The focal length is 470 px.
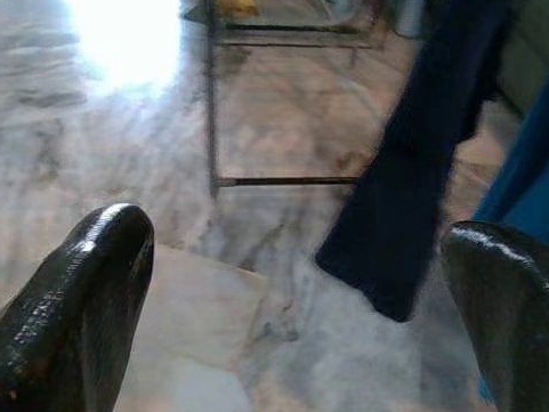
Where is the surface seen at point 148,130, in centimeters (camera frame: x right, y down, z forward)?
(-32.9, -19.8, 120.2)

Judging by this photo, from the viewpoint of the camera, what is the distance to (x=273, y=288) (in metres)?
0.906

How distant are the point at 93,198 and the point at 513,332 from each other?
3.443 ft

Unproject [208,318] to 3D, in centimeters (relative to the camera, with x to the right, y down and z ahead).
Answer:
(-12.2, 20.9, 85.1)

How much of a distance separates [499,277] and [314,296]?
33.04 inches

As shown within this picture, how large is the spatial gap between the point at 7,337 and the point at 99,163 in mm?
1121

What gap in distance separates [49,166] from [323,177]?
2.152 ft

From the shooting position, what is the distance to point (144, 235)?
0.310 feet

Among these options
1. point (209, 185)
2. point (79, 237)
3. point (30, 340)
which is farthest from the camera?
point (209, 185)

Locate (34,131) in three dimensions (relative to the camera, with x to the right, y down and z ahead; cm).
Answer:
(-61.3, -19.0, 116.7)

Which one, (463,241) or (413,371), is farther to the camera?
(413,371)

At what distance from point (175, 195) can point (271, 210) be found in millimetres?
222

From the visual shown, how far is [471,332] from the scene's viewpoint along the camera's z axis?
9.2cm

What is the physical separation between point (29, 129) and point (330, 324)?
90.1 cm

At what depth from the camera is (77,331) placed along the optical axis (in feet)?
0.209

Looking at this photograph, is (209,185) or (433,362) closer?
(433,362)

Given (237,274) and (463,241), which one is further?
(237,274)

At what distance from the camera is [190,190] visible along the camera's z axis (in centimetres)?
106.7

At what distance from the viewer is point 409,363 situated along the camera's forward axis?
0.827 m

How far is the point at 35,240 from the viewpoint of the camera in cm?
93.4

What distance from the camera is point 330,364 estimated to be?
2.666ft

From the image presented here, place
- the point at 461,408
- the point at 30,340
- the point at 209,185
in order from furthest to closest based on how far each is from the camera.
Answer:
the point at 209,185 > the point at 461,408 > the point at 30,340

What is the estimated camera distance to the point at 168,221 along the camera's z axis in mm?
997
